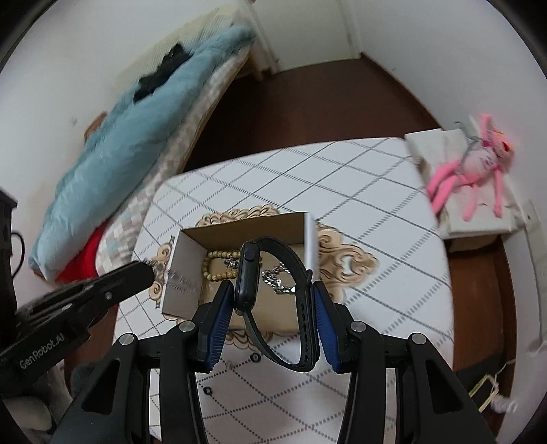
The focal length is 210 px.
need distance the surface at (429,161) to the black smartwatch @ (248,273)
A: 0.710 m
B: 2.975 m
C: 1.453 m
Answer: A
What is the depth value of the surface at (384,275)?
A: 0.221 m
B: 0.143 m
Answer: A
is the camera less than 0.049 m away from the black smartwatch @ (248,273)
A: Yes
B: No
Answer: B
The surface at (167,376) to the surface at (142,204), how far?
A: 1.427 m
B: 0.879 m
C: 0.542 m
D: 0.334 m
Answer: C
Guess how far the surface at (425,347) is from the lens.
A: 0.030 m
B: 0.100 m
C: 0.054 m
D: 0.016 m
Answer: C
Where along the depth axis is the surface at (289,321), counting from the camera?
A: 0.234 m
B: 0.943 m
C: 0.470 m
Answer: A
Give an estimate of the distance between the surface at (285,205) and the surface at (384,275).
A: 0.174 m
B: 0.087 m
Answer: A
